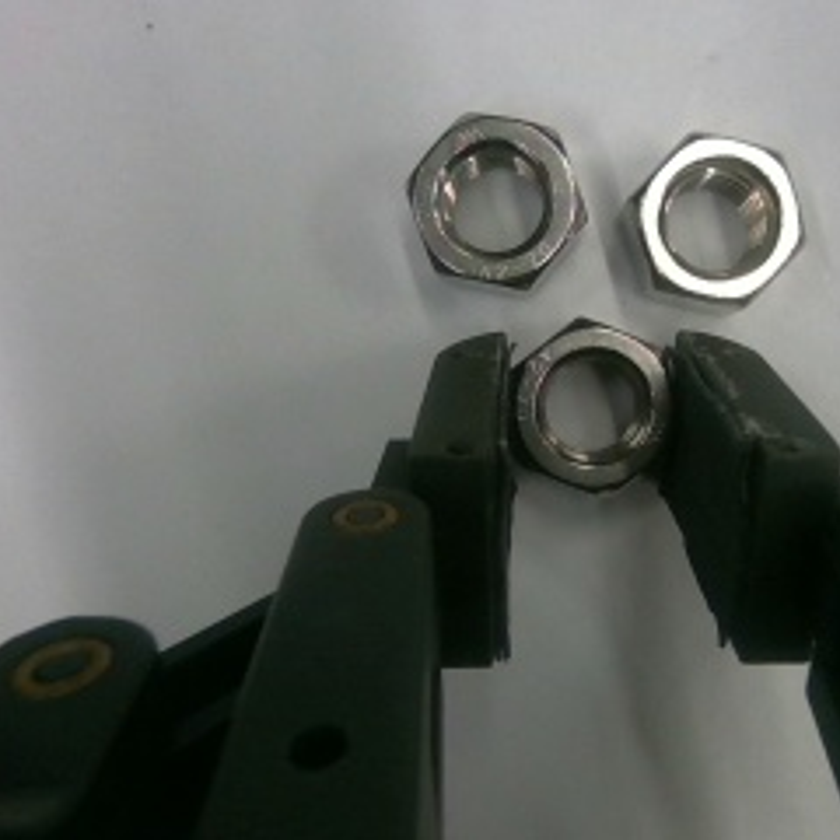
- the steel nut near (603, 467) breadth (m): 0.018
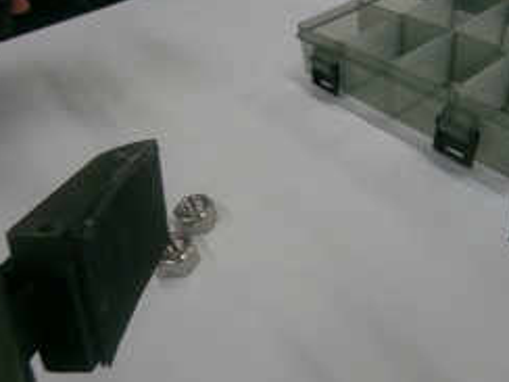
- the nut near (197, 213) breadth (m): 0.020
